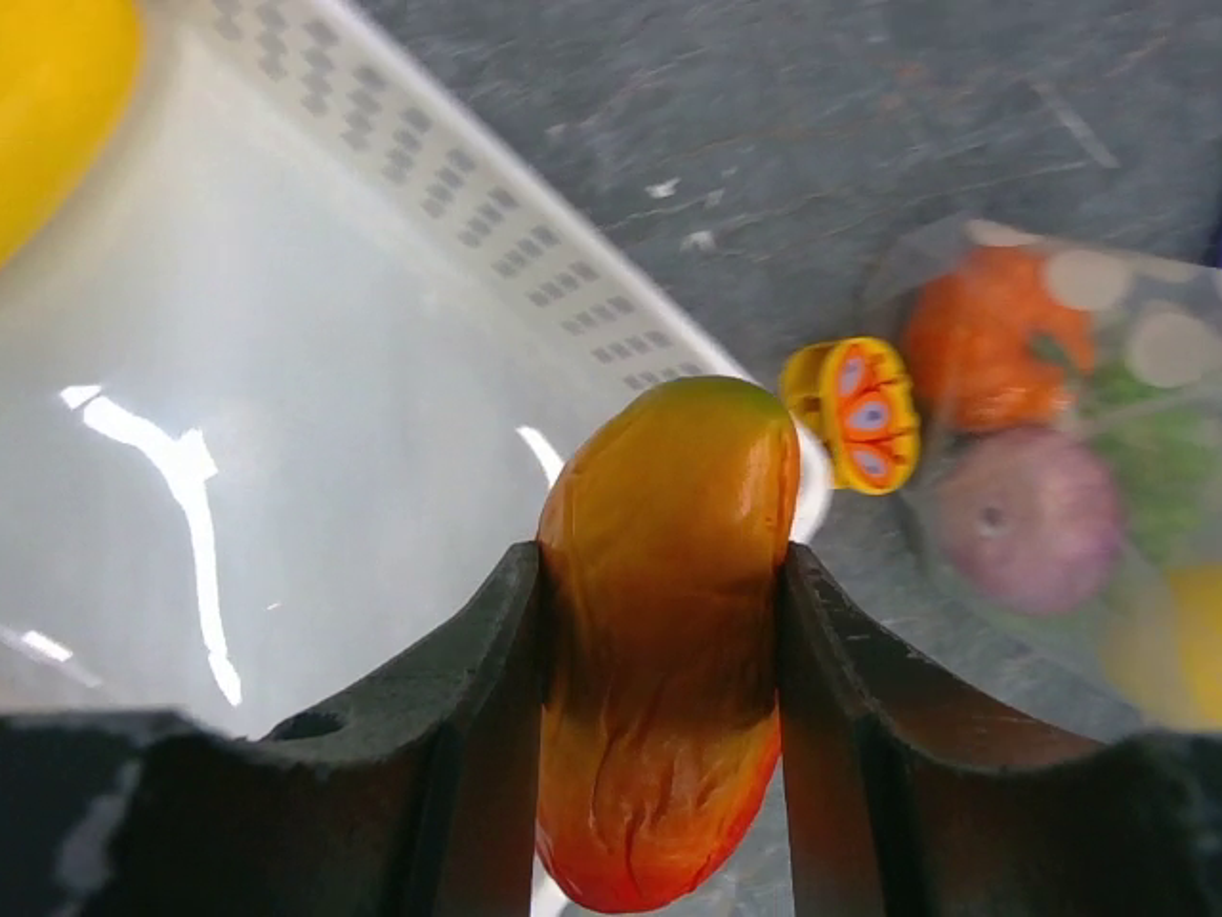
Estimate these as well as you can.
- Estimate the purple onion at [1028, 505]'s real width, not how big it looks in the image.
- ~7.0 cm
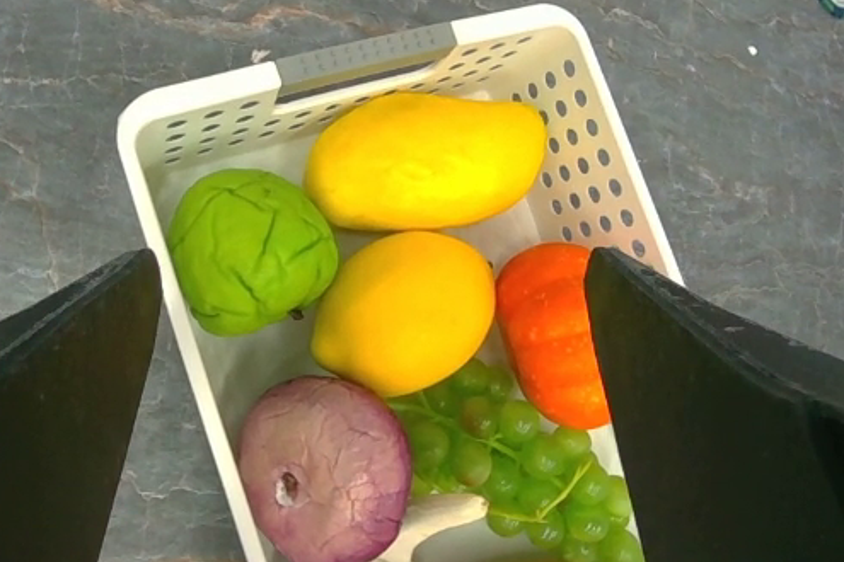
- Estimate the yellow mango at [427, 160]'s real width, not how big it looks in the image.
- ~6.1 cm
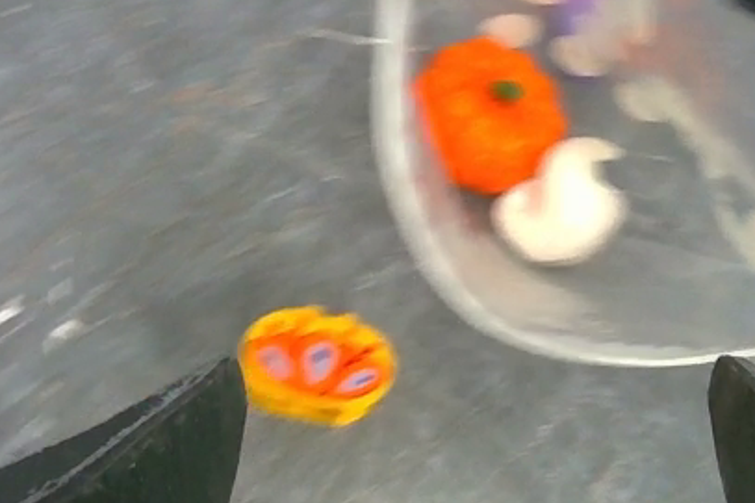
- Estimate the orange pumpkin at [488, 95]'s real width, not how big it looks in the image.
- ~6.9 cm
